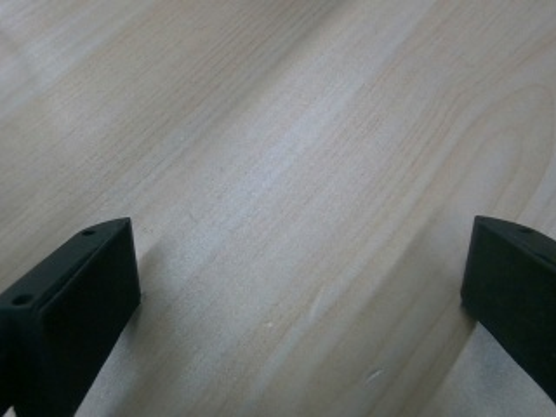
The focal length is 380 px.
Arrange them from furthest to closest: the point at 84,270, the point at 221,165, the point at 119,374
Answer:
the point at 221,165
the point at 119,374
the point at 84,270

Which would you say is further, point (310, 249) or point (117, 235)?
point (310, 249)

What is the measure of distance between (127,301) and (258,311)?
0.034 meters

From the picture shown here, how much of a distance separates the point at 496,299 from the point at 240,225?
0.065m

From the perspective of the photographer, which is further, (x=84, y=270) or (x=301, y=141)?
(x=301, y=141)

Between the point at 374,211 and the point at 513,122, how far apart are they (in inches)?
2.29

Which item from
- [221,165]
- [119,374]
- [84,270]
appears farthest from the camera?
[221,165]

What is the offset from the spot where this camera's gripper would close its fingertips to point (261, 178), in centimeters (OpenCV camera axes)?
(-1.2, -1.7, 0.0)

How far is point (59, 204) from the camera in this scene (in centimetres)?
10.9

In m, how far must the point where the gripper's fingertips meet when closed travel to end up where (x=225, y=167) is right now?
0.031

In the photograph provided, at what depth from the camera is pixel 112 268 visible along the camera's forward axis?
75 mm

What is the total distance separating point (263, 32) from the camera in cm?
13.6

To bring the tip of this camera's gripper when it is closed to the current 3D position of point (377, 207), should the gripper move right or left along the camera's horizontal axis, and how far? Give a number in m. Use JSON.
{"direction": "right", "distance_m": 0.022}

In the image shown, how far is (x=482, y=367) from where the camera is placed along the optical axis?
0.097 m

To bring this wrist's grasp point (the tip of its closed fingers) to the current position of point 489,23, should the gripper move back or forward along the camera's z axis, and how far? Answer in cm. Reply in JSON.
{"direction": "forward", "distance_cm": 2.7}

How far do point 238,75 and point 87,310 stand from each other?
0.298 feet

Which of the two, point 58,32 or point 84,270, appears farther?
point 58,32

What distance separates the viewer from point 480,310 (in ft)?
0.289

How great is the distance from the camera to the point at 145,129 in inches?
4.70

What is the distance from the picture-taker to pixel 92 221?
0.108 m

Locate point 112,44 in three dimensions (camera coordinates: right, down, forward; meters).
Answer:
(-0.059, -0.058, 0.132)

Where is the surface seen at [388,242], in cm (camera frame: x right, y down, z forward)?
(3.1, 1.0, 10.8)

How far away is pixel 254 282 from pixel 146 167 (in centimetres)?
4.8

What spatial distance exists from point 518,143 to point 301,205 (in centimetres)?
7.4

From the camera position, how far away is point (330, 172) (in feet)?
0.379

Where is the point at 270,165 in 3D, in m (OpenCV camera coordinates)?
(-0.003, -0.013, 0.116)

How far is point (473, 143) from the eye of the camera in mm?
121
